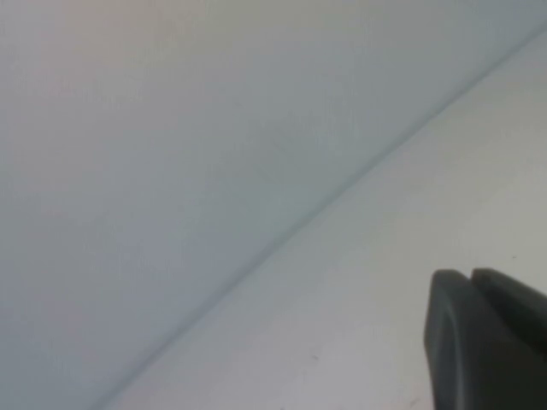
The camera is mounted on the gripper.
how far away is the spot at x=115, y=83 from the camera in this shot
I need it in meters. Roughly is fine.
0.70 meters
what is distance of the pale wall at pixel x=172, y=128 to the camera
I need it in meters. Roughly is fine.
0.73 meters
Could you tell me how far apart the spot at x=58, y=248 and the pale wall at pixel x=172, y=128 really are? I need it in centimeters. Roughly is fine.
24 centimeters
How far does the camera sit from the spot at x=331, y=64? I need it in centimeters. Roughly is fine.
75 centimeters
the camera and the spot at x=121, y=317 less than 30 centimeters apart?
no
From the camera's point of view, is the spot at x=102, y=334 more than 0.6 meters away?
yes
